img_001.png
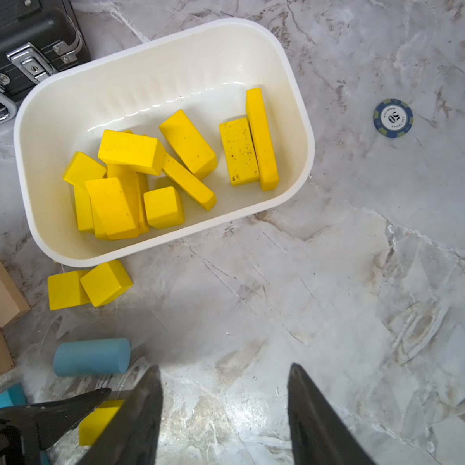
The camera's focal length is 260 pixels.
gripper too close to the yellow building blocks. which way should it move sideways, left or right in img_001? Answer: right
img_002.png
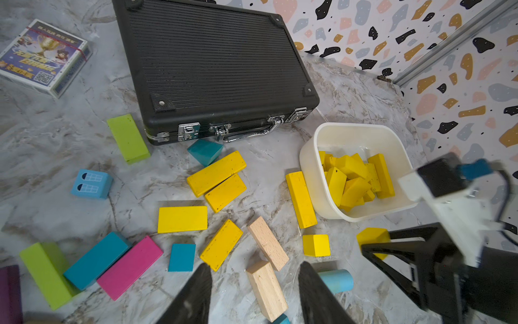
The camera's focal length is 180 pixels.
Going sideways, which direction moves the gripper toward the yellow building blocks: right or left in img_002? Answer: right
